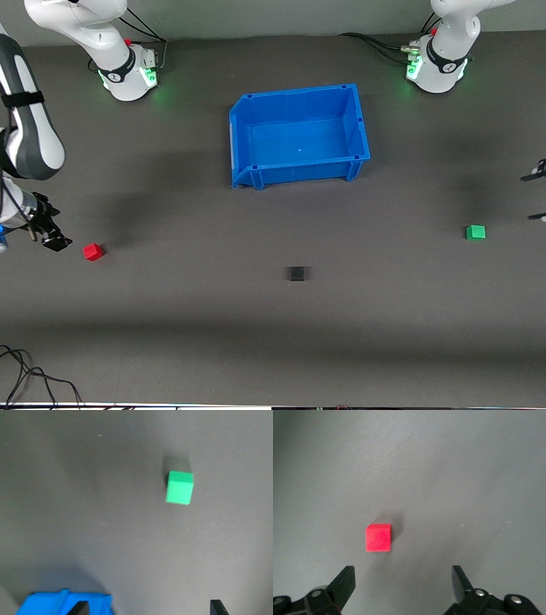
### Figure out the three-component gripper-frame offset to the green cube at pixel (180, 487). In mm, please.
Right: 34 mm / up: 120 mm / forward: 148 mm.

